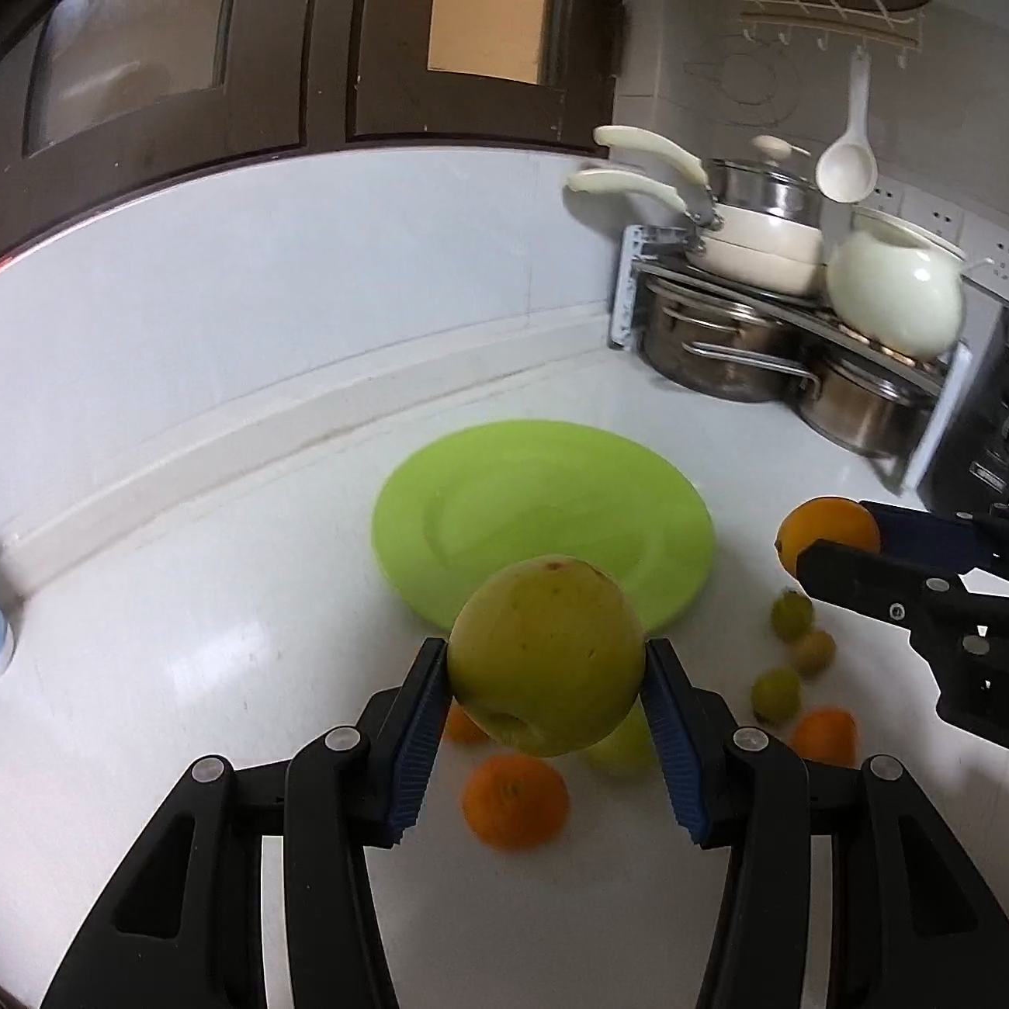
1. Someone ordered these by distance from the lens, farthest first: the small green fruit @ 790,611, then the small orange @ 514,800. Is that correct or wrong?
Correct
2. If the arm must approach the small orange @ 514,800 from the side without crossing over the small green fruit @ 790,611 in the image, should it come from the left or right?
Left
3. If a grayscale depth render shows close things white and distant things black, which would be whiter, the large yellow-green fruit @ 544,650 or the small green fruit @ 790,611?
The large yellow-green fruit
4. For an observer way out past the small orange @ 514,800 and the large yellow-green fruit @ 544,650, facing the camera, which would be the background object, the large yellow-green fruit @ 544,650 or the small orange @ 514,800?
The large yellow-green fruit
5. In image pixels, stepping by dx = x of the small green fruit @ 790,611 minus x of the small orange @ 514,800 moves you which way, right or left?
Right
